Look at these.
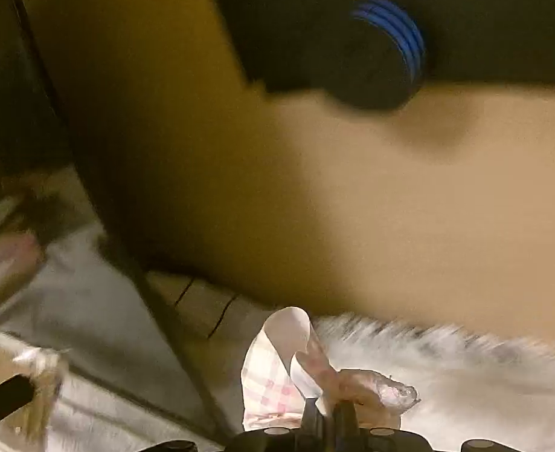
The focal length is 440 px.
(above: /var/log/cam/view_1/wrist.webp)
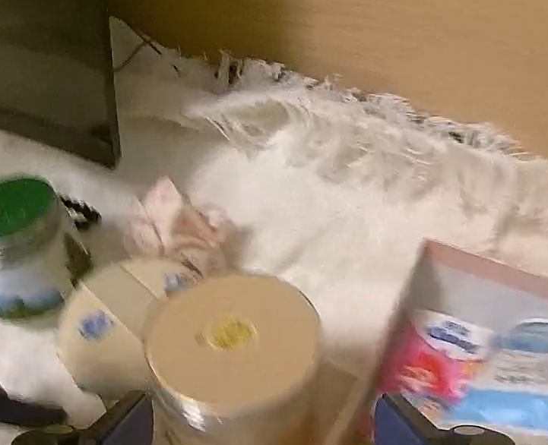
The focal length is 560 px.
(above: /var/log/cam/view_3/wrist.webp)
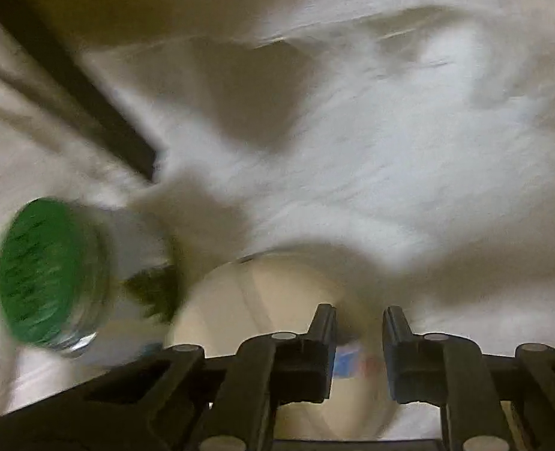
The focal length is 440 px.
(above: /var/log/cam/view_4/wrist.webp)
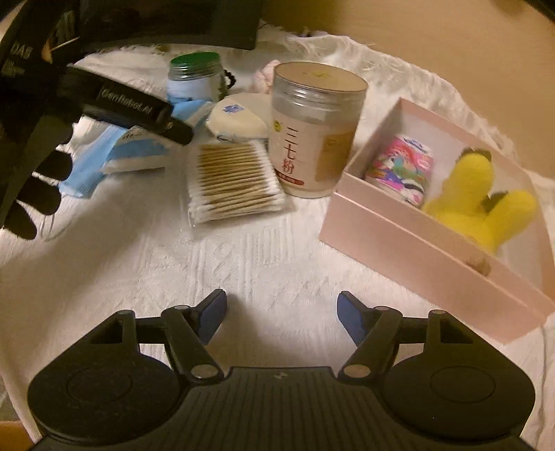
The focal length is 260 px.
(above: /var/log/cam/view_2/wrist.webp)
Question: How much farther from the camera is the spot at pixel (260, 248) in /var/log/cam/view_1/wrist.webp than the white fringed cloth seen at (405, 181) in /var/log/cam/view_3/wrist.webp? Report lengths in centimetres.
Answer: 6.4 centimeters

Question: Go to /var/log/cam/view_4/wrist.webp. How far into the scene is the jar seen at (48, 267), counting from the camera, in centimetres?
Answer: 16.5 centimeters

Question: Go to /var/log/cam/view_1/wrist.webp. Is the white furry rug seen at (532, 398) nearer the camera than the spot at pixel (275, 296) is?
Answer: yes

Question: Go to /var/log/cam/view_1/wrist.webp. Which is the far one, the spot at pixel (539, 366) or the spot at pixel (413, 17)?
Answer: the spot at pixel (539, 366)

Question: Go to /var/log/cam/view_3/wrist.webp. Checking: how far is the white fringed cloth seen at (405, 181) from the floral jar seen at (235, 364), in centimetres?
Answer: 18.7 centimeters

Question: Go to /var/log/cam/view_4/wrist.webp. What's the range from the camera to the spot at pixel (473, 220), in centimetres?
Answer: 14.7 centimeters

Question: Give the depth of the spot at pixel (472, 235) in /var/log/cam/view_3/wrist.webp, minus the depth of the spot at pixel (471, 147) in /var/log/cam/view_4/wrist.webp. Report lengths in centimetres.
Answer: 20.2 centimeters

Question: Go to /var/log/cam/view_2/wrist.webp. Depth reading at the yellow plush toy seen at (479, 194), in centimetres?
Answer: 14.5 centimeters

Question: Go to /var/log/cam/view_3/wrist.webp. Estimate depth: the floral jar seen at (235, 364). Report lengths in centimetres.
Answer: 20.8 centimeters

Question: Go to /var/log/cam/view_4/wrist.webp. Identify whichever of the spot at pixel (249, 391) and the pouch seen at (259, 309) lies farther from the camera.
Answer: the pouch seen at (259, 309)

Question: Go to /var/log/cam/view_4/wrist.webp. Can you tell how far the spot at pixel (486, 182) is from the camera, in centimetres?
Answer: 13.7 centimeters

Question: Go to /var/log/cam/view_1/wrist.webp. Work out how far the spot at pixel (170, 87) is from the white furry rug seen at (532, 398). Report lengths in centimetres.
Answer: 37.8 centimeters

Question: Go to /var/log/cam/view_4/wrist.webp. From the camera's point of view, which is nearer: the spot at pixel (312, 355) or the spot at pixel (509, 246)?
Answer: the spot at pixel (312, 355)

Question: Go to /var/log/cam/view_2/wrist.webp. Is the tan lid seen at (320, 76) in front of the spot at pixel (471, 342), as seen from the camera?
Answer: no

